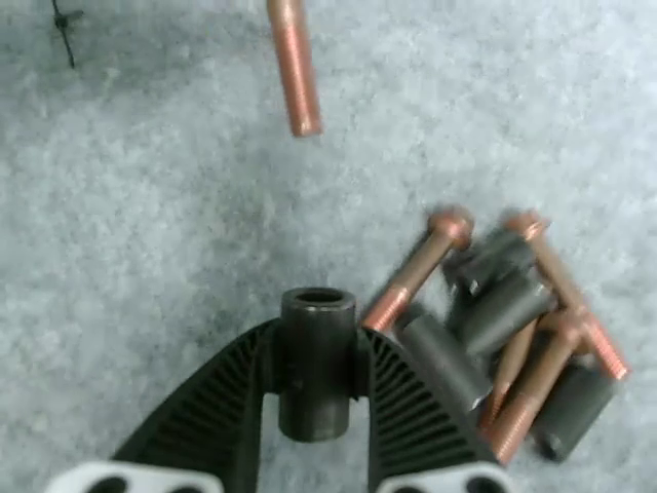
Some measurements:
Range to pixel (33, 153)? The depth of pixel (33, 153) is 19.3 cm.
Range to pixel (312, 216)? The depth of pixel (312, 216) is 19.9 cm.
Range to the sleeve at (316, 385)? The depth of the sleeve at (316, 385) is 11.3 cm.
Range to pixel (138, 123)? The depth of pixel (138, 123) is 20.9 cm.
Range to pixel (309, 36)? The depth of pixel (309, 36) is 26.2 cm.
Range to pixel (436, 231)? The depth of pixel (436, 231) is 19.1 cm.
